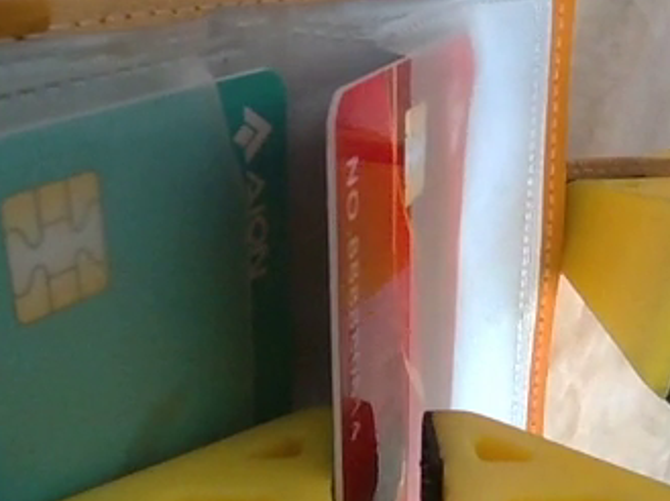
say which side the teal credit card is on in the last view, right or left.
left
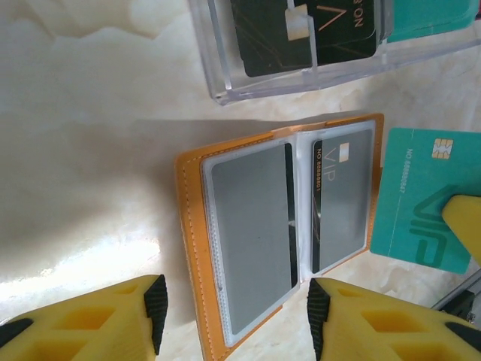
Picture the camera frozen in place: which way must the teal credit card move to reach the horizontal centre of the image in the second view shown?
left
